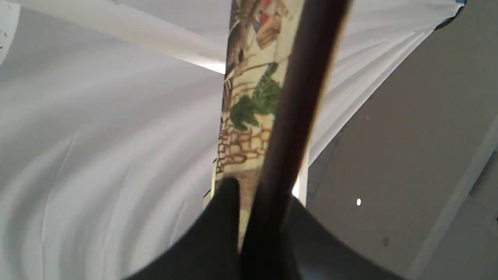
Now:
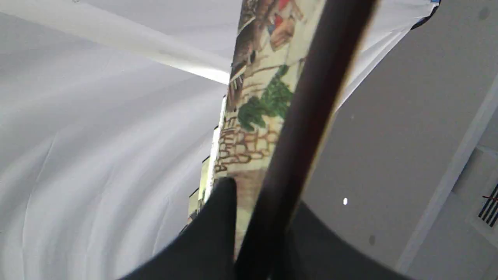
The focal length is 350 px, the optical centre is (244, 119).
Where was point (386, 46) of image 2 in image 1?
[406, 47]
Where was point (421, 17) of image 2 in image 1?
[445, 17]
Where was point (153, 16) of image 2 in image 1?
[172, 17]
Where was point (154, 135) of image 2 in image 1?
[171, 136]
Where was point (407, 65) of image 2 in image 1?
[423, 65]
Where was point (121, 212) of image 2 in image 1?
[137, 211]
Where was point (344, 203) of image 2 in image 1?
[358, 205]
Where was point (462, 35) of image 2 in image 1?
[481, 35]
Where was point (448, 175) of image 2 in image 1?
[465, 178]
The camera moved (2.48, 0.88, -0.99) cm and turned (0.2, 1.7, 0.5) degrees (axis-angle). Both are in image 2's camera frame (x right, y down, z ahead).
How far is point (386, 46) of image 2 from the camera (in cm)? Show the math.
In image 1: (406, 47)
Lens distortion: small
Without the rotation = (406, 47) rotated by (-0.2, -1.7, -0.5) degrees = (393, 48)
Parallax in x = 393 - 386 = 7 px, too small to triangulate
Estimated depth ~ 138.7 cm
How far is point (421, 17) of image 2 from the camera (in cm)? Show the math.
In image 1: (445, 17)
Lens distortion: small
Without the rotation = (445, 17) rotated by (-0.2, -1.7, -0.5) degrees = (430, 18)
Parallax in x = 430 - 421 = 9 px, too small to triangulate
Estimated depth ~ 138.1 cm
